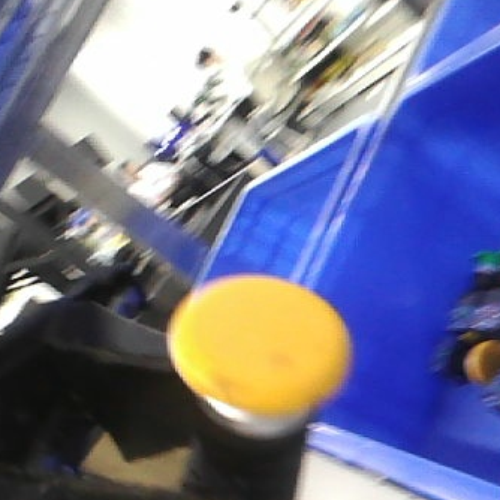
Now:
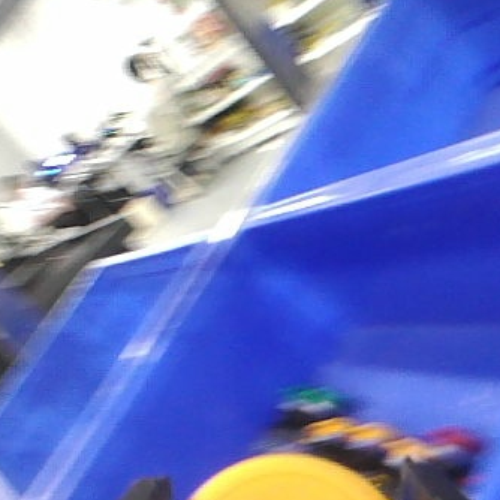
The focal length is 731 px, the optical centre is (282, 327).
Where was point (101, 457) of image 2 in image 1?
hidden
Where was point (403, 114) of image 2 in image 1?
out of view
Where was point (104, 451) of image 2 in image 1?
hidden
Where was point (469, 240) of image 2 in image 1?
out of view
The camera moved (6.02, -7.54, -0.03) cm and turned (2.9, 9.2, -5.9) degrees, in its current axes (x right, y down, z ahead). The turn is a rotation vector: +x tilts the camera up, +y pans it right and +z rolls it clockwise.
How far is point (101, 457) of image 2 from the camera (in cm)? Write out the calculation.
Match in image 1: hidden, so can't triangulate
Estimated depth ≈ 61.6 cm
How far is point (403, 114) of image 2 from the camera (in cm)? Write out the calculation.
Match in image 1: out of view, so can't triangulate
Estimated depth ≈ 78.2 cm
